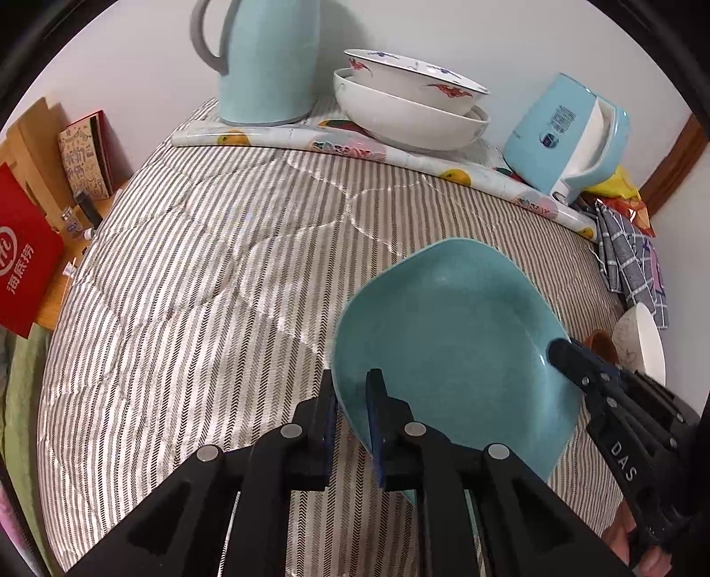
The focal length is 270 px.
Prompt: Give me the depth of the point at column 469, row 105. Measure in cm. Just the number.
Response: 21.7

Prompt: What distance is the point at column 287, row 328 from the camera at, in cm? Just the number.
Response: 17.3

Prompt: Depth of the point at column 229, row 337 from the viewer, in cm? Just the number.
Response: 16.2

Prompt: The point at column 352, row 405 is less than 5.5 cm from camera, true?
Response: no

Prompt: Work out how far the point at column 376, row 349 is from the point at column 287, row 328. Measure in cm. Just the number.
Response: 6.4

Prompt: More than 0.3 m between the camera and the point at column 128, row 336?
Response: no

